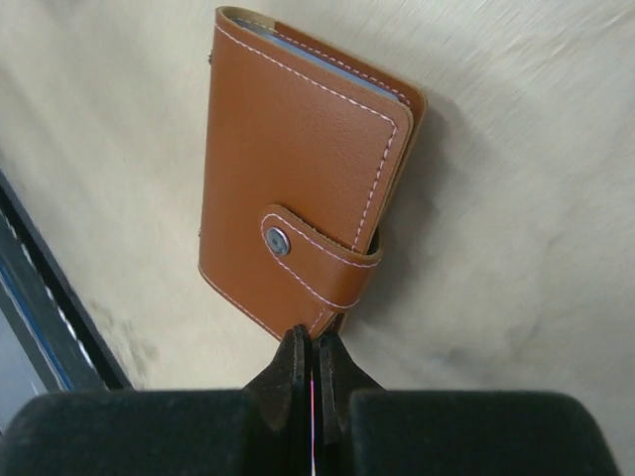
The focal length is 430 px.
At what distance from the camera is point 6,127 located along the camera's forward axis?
0.30m

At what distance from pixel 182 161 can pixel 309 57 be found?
0.10m

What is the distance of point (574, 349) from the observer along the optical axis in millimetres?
118

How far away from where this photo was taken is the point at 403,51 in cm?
12.2

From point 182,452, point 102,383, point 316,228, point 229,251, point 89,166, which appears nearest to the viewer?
point 182,452

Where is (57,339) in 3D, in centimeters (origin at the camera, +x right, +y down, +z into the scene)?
(-21.5, 8.4, 35.3)

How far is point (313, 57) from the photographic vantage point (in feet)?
0.37

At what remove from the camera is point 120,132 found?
218mm

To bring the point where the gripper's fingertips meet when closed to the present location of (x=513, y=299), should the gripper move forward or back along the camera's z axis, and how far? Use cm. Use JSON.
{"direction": "back", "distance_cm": 2.4}

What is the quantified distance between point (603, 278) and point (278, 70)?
10.0cm

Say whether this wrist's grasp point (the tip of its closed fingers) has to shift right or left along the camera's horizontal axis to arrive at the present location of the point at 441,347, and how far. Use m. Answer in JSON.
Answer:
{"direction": "right", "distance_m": 0.042}

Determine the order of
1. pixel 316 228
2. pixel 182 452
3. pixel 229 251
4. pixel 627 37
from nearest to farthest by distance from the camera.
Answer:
pixel 182 452, pixel 627 37, pixel 316 228, pixel 229 251

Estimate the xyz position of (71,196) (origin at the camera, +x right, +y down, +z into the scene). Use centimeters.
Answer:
(-15.4, -2.6, 27.0)

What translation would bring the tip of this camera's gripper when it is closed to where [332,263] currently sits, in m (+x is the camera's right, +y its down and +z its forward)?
(0.005, -0.021, -0.027)

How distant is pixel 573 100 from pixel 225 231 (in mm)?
112

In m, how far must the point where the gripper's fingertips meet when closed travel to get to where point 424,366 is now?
0.04

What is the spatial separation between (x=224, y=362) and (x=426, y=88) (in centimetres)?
16.6

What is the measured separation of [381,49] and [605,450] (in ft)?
0.39

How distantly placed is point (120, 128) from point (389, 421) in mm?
223

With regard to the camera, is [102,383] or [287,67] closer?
[287,67]

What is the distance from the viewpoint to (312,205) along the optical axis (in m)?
0.12

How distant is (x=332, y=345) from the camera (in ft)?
0.37

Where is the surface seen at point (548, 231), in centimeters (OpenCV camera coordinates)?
(6.1, -0.2, 11.3)

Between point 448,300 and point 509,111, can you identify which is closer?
point 509,111

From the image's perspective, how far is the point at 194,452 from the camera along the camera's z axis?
3.1cm

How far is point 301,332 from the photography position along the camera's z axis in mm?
127

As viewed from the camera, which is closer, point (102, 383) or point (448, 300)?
point (448, 300)
